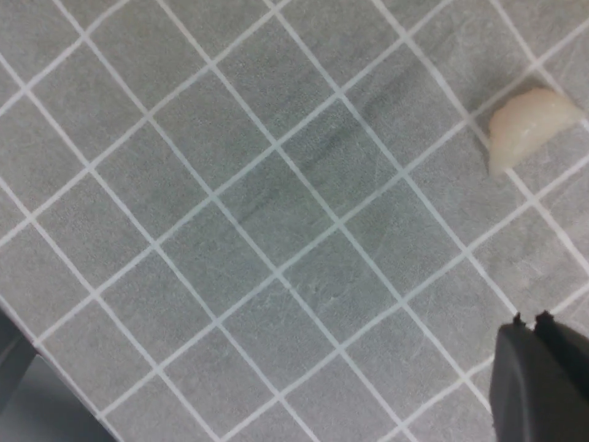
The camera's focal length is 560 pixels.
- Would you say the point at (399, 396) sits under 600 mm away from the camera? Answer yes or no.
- Yes
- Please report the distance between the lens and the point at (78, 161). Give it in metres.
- 0.280 m
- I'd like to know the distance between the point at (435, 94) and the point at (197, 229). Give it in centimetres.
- 13.1 cm
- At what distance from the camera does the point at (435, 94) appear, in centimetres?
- 26.2 cm
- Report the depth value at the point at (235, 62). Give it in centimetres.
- 27.1 cm
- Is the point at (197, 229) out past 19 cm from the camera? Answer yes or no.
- Yes
